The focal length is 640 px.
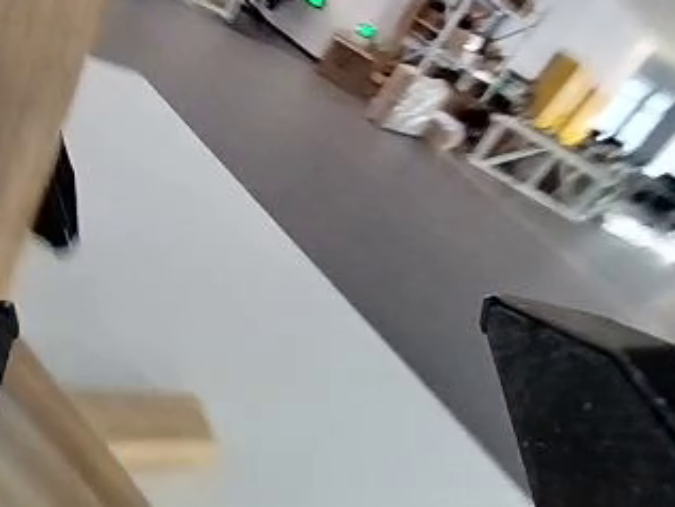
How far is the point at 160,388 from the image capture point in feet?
1.145

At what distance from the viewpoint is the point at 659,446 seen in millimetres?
66

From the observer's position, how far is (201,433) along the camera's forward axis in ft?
1.119

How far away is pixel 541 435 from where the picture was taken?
8.7cm

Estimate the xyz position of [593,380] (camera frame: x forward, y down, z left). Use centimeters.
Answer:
(7.6, 1.4, -2.7)

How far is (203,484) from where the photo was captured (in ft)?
1.026

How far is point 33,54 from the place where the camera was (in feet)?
0.460

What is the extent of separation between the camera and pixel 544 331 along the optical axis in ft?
0.285

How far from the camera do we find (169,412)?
338mm

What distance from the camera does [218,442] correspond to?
34.5cm
